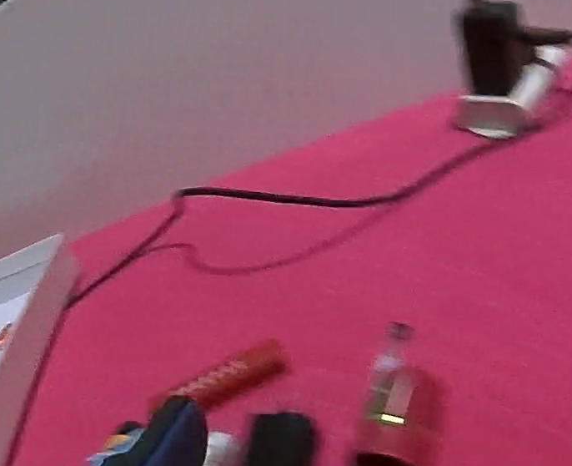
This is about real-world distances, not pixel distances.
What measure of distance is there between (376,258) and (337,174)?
0.118 metres

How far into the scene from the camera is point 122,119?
0.454 m

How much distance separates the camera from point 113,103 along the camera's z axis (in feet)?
1.465

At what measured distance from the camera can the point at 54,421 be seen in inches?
11.65

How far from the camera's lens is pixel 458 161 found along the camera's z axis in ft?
1.143

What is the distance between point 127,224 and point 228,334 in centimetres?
23.6

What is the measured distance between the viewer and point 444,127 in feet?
1.314

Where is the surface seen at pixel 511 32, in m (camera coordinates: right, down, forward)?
(0.154, -0.146, 0.320)

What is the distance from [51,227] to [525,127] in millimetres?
459

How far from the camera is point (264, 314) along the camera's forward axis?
11.77 inches

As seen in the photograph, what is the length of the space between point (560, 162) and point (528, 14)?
0.202 m

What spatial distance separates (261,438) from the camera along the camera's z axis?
0.660 feet

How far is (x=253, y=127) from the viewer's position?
465mm

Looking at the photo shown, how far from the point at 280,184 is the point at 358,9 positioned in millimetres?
166

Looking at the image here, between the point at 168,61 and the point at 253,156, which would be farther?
the point at 253,156

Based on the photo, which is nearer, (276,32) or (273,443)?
(273,443)

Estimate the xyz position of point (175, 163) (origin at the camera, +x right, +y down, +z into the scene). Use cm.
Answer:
(-10.6, -6.6, 47.9)

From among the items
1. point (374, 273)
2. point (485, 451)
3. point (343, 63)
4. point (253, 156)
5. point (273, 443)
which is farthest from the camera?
point (253, 156)

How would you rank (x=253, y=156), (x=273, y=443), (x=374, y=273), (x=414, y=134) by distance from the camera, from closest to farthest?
(x=273, y=443) → (x=374, y=273) → (x=414, y=134) → (x=253, y=156)

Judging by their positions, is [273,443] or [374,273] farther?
[374,273]

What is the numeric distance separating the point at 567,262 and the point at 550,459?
0.113 m

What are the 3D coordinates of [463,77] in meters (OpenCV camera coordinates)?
(0.162, -0.149, 0.447)

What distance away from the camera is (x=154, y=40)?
421 millimetres
